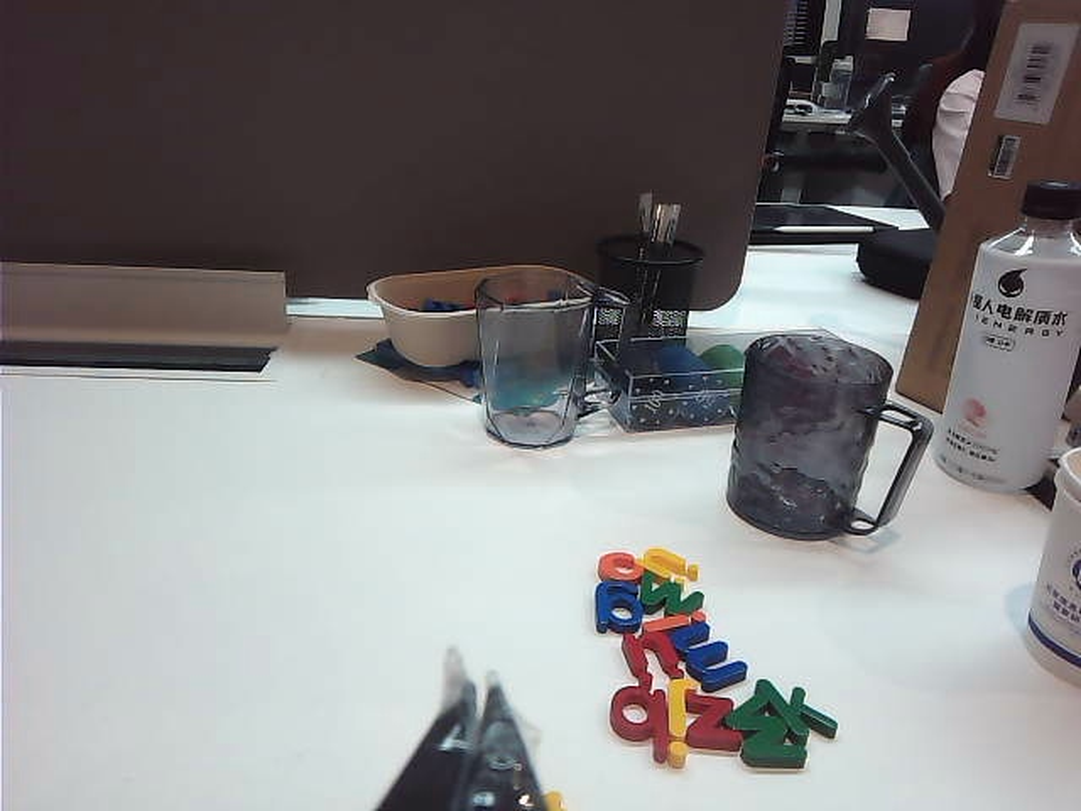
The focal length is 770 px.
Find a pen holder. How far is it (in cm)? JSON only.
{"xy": [652, 288], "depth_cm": 64.0}
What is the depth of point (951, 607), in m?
0.395
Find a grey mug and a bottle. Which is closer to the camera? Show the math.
Grey mug: pixel (811, 436), depth: about 41.9 cm
Bottle: pixel (1010, 345), depth: about 46.3 cm
Compare the depths: 41.9 < 46.3
Answer: grey mug
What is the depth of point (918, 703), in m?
0.333
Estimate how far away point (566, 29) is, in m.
0.622
